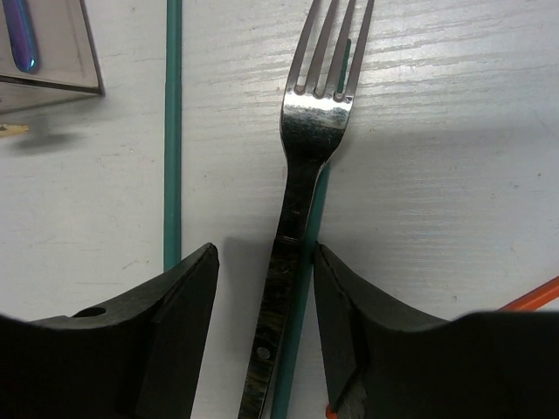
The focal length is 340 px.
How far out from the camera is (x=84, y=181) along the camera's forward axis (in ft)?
0.547

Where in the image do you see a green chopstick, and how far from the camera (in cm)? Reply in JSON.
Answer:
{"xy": [307, 262], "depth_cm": 15.2}

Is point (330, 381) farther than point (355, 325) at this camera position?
Yes

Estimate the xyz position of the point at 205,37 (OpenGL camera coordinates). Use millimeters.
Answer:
(-31, 73, -141)

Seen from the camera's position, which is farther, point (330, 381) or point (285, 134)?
point (285, 134)

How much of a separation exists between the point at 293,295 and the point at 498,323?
12.5 cm

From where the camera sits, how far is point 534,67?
12.2cm

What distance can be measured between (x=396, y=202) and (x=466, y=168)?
0.030 metres

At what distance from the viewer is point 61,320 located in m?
0.065

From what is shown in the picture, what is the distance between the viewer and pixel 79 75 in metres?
0.153

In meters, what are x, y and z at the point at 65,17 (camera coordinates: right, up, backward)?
(-0.094, 0.087, -0.149)

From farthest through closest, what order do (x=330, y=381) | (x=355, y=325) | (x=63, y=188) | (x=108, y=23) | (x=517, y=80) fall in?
(x=63, y=188) → (x=108, y=23) → (x=517, y=80) → (x=330, y=381) → (x=355, y=325)

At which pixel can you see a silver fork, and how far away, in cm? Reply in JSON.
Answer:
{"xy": [316, 113], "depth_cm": 13.0}

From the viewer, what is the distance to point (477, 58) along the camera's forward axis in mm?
124

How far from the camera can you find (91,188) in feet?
0.547

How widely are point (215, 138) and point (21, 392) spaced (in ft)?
0.398

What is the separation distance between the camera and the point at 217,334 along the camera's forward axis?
0.172 meters

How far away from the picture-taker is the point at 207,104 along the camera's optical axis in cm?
14.7
